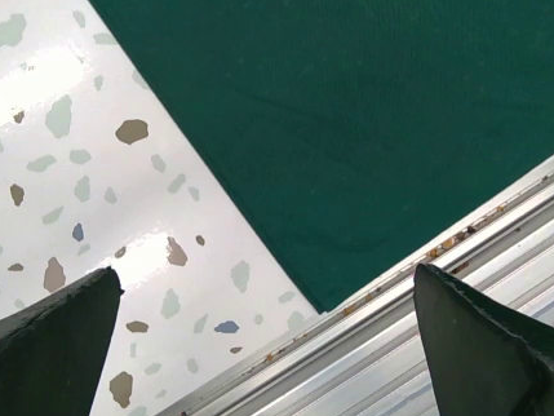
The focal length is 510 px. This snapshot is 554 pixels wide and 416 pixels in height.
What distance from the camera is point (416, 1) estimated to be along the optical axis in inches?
11.97

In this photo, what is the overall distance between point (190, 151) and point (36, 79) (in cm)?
9.5

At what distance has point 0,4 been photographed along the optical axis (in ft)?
0.897

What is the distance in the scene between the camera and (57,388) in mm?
110

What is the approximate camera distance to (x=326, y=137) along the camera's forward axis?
1.042 ft

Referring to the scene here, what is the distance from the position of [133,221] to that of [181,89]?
0.282 ft

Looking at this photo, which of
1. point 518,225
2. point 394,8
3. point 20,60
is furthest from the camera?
point 518,225

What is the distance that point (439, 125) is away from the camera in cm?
32.6

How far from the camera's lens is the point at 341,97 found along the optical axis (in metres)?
0.313

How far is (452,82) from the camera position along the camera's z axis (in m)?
0.320

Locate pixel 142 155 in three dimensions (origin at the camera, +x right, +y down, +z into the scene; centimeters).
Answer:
(-8.1, -3.2, 30.5)

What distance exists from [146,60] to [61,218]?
0.108 m

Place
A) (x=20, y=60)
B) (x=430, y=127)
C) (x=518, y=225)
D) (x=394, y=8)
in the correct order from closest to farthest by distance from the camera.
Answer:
1. (x=20, y=60)
2. (x=394, y=8)
3. (x=430, y=127)
4. (x=518, y=225)

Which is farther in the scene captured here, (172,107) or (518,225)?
(518,225)

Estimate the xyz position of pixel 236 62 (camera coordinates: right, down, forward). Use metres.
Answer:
(-0.024, -0.087, 0.299)

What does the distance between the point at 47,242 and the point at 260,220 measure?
13.0 cm

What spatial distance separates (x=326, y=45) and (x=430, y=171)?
0.108 metres

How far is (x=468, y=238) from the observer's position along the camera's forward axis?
0.352 metres

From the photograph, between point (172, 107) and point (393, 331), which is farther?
point (393, 331)

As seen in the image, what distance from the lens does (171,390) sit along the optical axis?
34.7 centimetres

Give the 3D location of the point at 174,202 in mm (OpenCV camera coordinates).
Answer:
(-63, -4, 315)

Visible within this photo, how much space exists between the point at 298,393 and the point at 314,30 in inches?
9.70

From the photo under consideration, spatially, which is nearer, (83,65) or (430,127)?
(83,65)
